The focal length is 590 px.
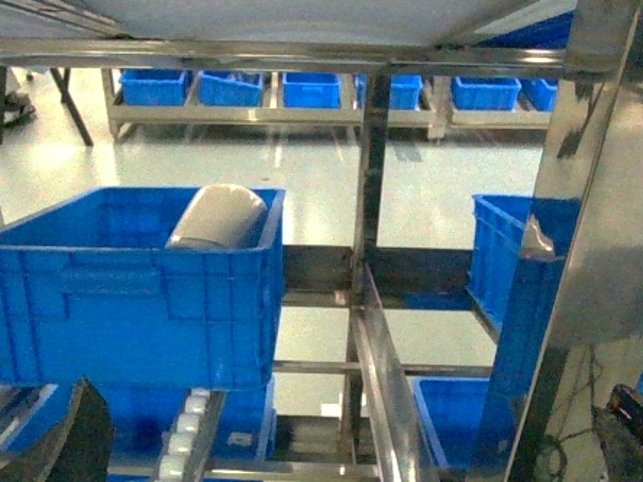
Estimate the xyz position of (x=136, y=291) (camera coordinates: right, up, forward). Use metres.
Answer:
(-0.188, -0.052, 0.589)

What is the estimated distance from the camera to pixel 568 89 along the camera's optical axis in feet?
0.616

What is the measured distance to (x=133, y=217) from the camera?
0.979 metres

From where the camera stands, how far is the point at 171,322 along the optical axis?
0.608m

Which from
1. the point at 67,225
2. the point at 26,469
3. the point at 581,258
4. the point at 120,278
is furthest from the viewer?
the point at 67,225

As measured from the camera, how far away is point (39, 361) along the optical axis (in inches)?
24.29

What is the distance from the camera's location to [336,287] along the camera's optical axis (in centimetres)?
101.5

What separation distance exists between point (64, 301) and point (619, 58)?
568mm

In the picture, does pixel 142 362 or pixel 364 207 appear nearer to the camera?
pixel 142 362

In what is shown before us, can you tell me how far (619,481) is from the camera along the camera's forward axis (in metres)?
0.093

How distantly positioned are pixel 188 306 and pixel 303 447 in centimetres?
71.1

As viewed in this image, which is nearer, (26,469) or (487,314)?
(26,469)

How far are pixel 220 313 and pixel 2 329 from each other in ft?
0.763

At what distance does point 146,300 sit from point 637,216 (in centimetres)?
51.0

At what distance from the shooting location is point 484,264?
0.942 metres

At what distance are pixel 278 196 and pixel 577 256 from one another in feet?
2.496

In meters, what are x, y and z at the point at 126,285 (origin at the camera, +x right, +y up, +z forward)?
(-0.198, -0.046, 0.587)

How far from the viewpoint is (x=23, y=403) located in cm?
65.9

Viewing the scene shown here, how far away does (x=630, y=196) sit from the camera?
174 millimetres

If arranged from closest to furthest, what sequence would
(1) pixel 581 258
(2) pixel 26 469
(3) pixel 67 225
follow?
(2) pixel 26 469, (1) pixel 581 258, (3) pixel 67 225

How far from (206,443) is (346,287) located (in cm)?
48.2

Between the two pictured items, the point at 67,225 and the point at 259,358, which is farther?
the point at 67,225

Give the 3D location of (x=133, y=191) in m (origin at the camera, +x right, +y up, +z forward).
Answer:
(-0.313, 0.082, 0.974)
